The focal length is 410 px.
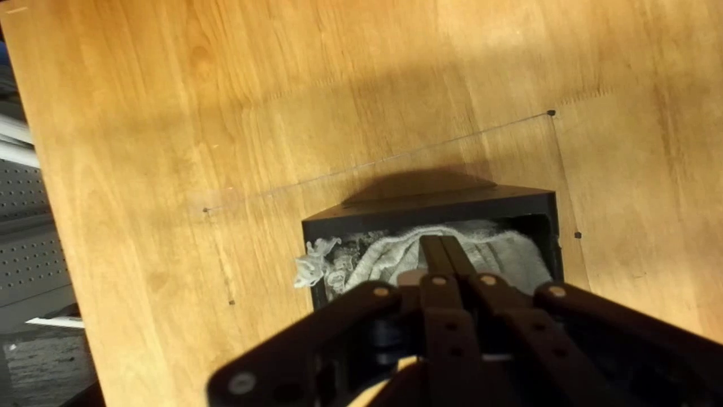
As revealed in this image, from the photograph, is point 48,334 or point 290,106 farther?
point 48,334

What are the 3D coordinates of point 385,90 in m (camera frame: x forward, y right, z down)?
(0.347, 0.019, -0.096)

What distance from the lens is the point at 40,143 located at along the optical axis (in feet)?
1.267

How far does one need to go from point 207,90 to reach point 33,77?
168 mm

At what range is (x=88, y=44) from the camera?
37.3cm

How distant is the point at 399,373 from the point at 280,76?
31.2cm

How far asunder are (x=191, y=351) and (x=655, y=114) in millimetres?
444

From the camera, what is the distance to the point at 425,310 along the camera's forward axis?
0.107 m

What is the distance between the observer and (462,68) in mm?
338

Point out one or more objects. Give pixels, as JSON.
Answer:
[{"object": "towel", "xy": [513, 258]}]

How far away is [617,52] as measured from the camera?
0.324 m

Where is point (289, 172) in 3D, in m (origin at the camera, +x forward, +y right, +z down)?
(0.362, -0.064, -0.029)

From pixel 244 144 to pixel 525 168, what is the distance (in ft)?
0.785

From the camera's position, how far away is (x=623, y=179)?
0.330m

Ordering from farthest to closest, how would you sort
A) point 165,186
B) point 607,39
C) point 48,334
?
1. point 48,334
2. point 165,186
3. point 607,39

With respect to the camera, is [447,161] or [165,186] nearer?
[447,161]

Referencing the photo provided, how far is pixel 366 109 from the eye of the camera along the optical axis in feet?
1.147

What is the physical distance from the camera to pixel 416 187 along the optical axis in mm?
350
